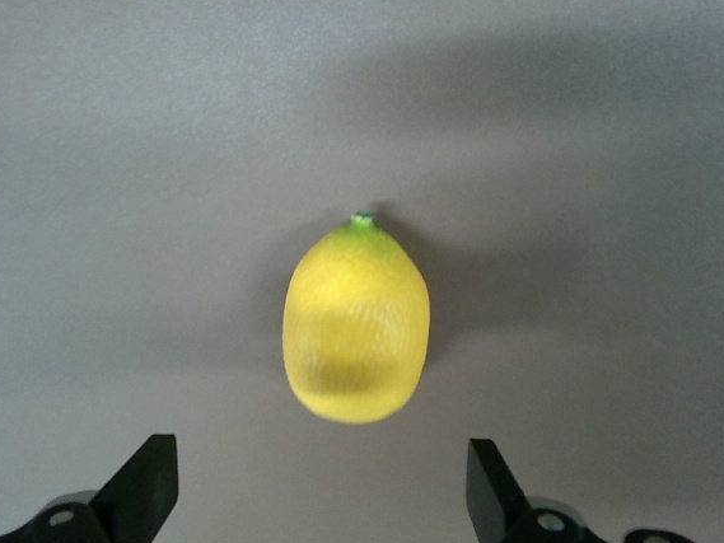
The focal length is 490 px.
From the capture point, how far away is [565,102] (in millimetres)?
204

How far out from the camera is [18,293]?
256 mm

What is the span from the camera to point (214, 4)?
199 millimetres

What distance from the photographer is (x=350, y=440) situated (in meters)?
0.277

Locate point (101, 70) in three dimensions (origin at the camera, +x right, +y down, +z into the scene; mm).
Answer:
(-114, -88, 212)

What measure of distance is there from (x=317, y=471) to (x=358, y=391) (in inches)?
4.57

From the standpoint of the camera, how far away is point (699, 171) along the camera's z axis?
8.27 inches

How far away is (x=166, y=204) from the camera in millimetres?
232

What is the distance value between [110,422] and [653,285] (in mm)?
300

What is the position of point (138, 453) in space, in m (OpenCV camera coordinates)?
(-0.061, 0.050, 0.132)

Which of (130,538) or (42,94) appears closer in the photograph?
(130,538)

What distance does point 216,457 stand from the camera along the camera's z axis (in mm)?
288

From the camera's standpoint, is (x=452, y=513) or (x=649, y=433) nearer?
(x=649, y=433)

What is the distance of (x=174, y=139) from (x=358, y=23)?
9.5 centimetres

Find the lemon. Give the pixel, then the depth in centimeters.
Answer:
(356, 322), 18.6 centimeters

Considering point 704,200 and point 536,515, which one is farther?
point 704,200

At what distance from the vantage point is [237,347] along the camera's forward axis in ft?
0.850

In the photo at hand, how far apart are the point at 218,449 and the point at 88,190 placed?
0.160m
